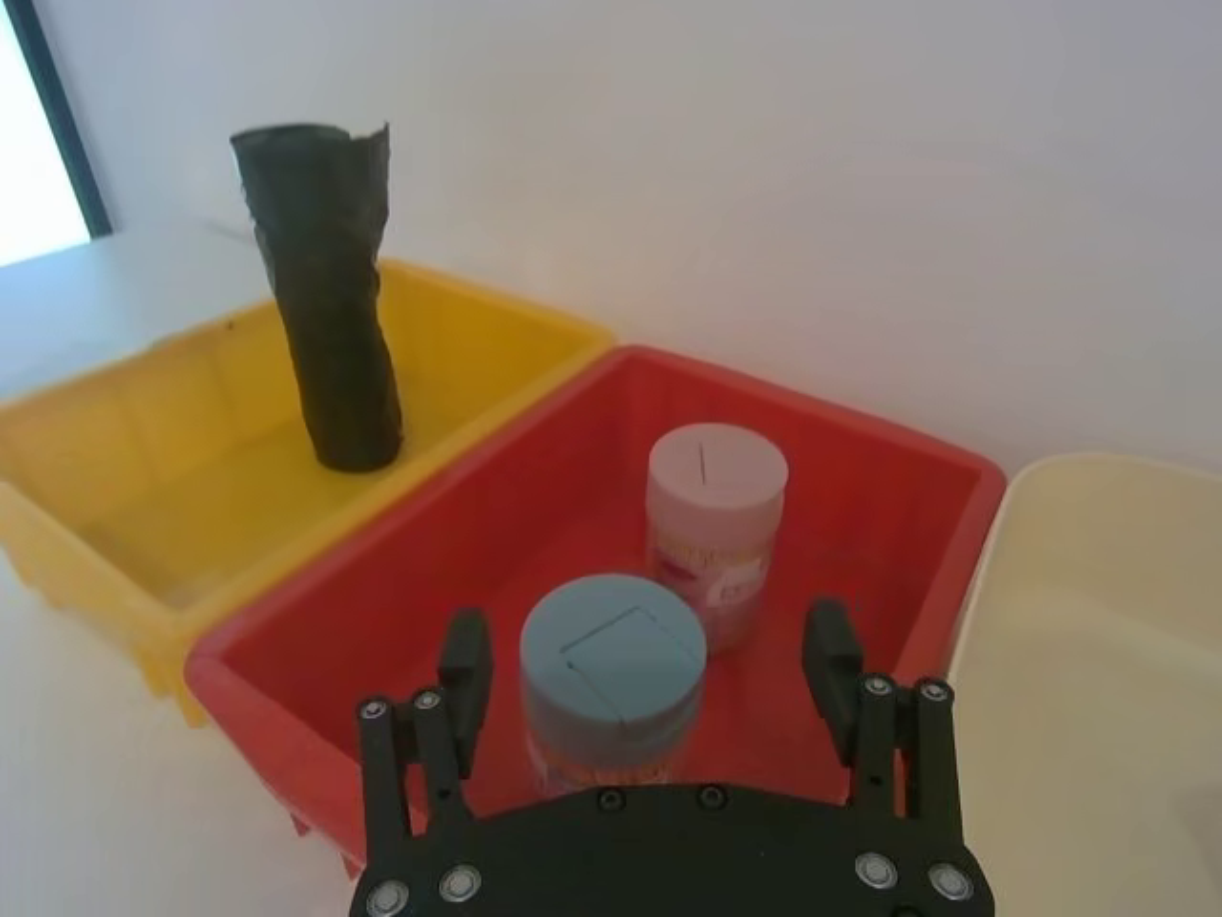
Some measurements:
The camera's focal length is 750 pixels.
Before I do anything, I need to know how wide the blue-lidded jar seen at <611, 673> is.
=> ~4.4 cm
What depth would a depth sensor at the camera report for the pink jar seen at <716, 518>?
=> ~22.7 cm
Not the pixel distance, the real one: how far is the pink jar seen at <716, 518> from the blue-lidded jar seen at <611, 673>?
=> ~6.7 cm
